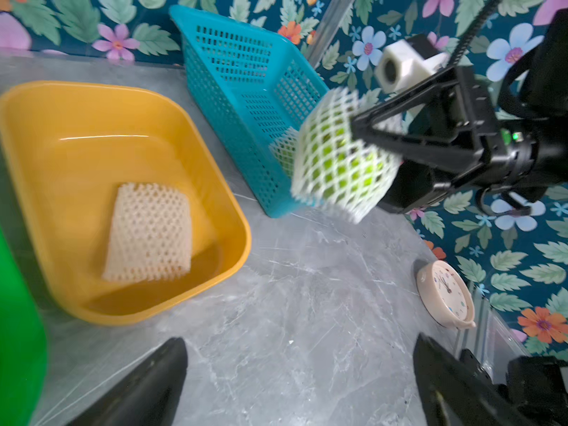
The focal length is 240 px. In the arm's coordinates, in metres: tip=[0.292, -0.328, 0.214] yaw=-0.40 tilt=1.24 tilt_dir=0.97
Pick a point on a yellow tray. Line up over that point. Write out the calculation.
Yellow tray: pixel (85, 138)
Where the gripper would land: (197, 398)
Offset right in the image ≈ -0.201 m
Offset up in the image ≈ 0.229 m
Image right, in the arm's axes = (cos(yaw), sin(yaw)) = (cos(-0.40), sin(-0.40)) = (0.921, -0.389)
Image up, in the arm's axes = (-sin(yaw), cos(yaw)) = (0.389, 0.921)
Move = offset right × image right + offset up × image up = -0.201 × (0.921, -0.389) + 0.229 × (0.389, 0.921) = (-0.096, 0.289) m
New position = tip + move = (0.292, -0.328) + (-0.096, 0.289) = (0.196, -0.039) m
Length of the move = √((-0.096)² + 0.289²) = 0.305 m
Lined up before moving (within 0.02 m)? 0.305 ≥ 0.02, so no
